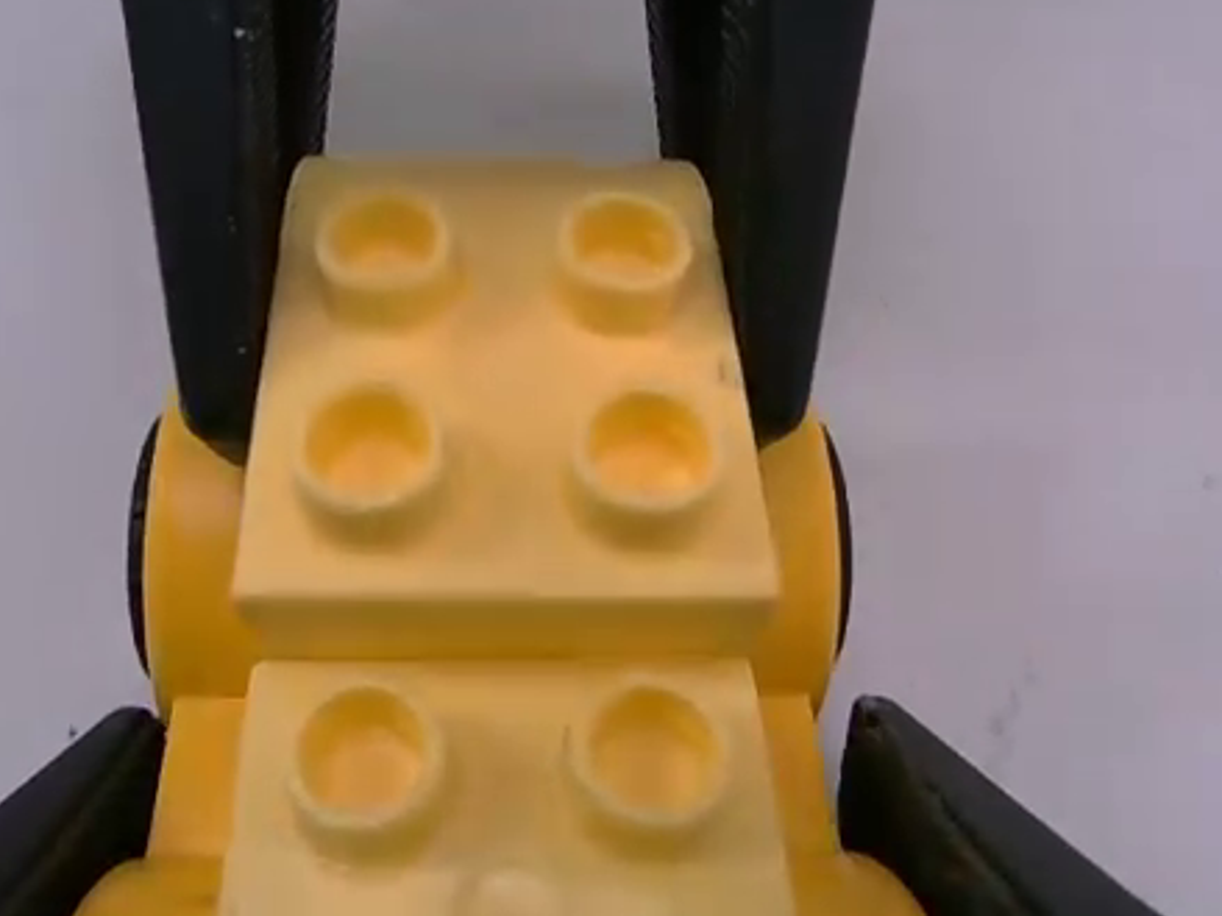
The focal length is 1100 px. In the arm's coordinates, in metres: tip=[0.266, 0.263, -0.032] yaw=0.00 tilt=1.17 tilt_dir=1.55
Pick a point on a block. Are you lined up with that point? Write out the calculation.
Block: at (474, 842)
Where the gripper would land if lowered vertically: (501, 769)
Error right in the picture ≈ -0.002 m
Error up in the picture ≈ -0.016 m
Picture right, in the arm's axes = (cos(yaw), sin(yaw)) = (cos(0.00), sin(0.00)) = (1.000, 0.000)
Picture up, in the arm's axes = (-sin(yaw), cos(yaw)) = (0.000, 1.000)
Move = error right × picture right + error up × picture up = -0.002 × (1.000, 0.000) + (-0.016) × (0.000, 1.000) = (-0.002, -0.016) m
Target = tip + move = (0.266, 0.263) + (-0.002, -0.016) = (0.264, 0.247) m
Distance to move = √((-0.002)² + (-0.016)²) = 0.016 m
Lined up (within 0.02 m)? 0.016 < 0.02, so yes
